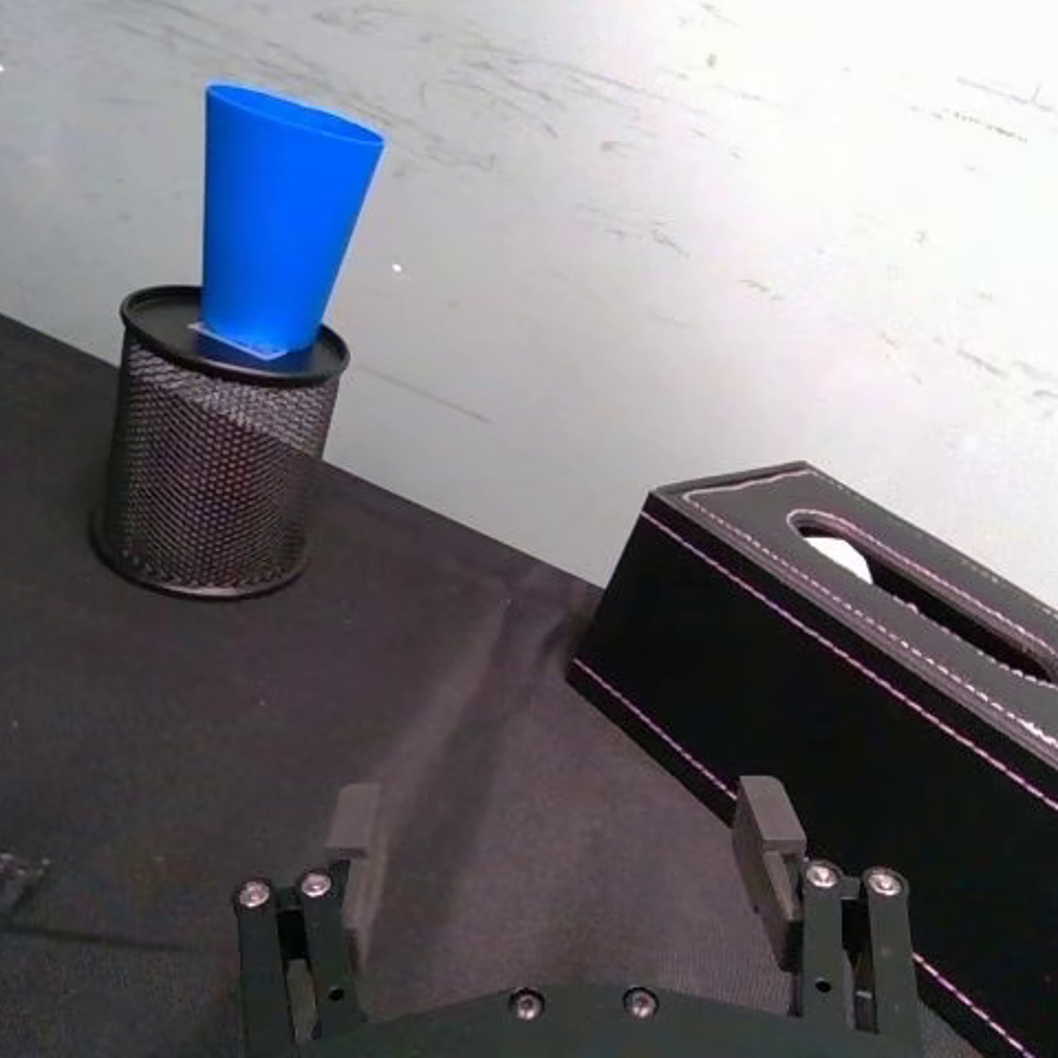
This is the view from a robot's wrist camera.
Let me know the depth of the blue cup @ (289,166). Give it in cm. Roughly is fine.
Approximately 29 centimeters.
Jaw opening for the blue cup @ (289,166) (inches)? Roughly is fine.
That'd be about 2 inches.
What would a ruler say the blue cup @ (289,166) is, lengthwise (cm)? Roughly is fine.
I make the blue cup @ (289,166) about 9 centimeters.
